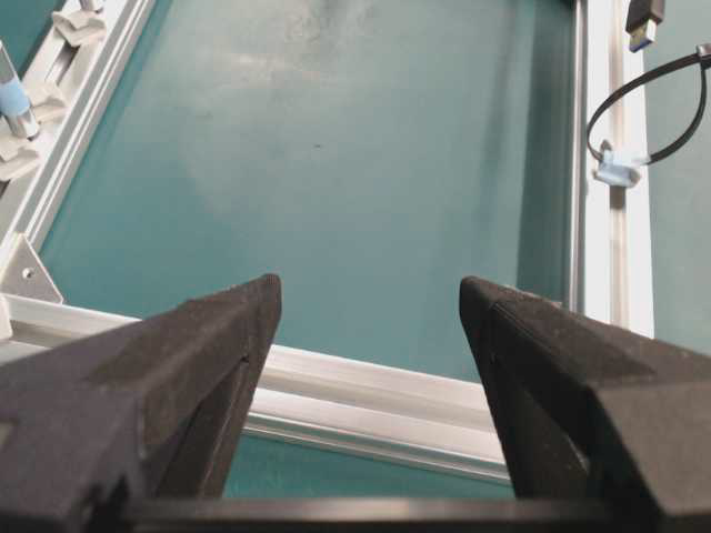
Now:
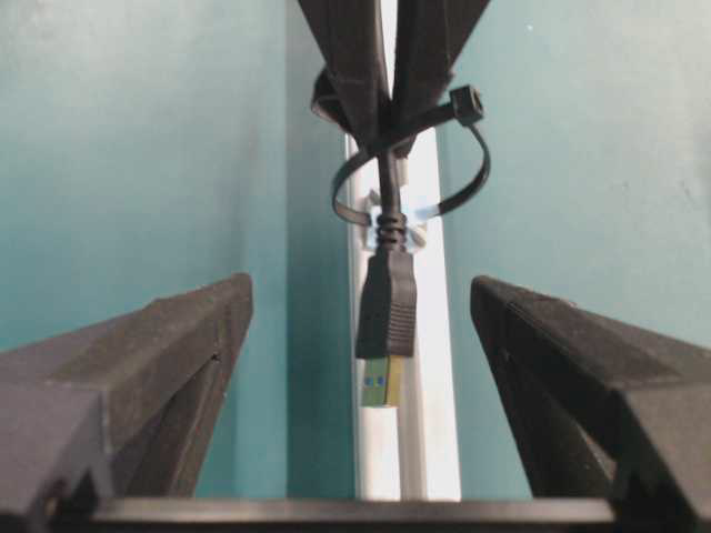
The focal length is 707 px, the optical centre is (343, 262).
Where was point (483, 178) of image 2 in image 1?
[691, 130]
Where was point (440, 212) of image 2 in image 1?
[651, 161]
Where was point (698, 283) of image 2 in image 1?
out of view
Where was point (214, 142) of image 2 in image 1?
[478, 116]
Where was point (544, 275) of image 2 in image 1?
[706, 241]
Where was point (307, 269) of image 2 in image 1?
[535, 203]
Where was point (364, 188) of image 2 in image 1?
[599, 136]
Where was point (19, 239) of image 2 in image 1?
[342, 147]
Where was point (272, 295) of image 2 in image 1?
[510, 215]
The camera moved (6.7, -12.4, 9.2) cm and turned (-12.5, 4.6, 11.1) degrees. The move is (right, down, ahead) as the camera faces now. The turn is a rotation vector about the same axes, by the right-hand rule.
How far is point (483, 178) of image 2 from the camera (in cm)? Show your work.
Match in image 1: (691, 130)
Lens distortion: small
With the camera's turn undone = (691, 130) rotated by (12.5, -4.6, -11.1) degrees = (599, -94)
Disparity in y = -94 - 178 = -272 px
Pixels from centre = -94 - 262 = -356 px
Depth = (focal length * move down - pixels from centre * move ahead) / disparity = (707 * (-12.4) - (-356) * 9.2) / (-272) = (-8766.8 - (-3275.2)) / (-272) = -5491.6 / (-272) = 20.2 cm
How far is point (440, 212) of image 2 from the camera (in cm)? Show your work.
Match in image 1: (651, 161)
Lens distortion: small
With the camera's turn undone = (651, 161) rotated by (12.5, -4.6, -11.1) degrees = (562, -53)
Disparity in y = -53 - 212 = -265 px
Pixels from centre = -53 - 262 = -315 px
Depth = (focal length * move down - pixels from centre * move ahead) / disparity = (707 * (-12.4) - (-315) * 9.2) / (-265) = (-8766.8 - (-2898)) / (-265) = -5868.8 / (-265) = 22.1 cm
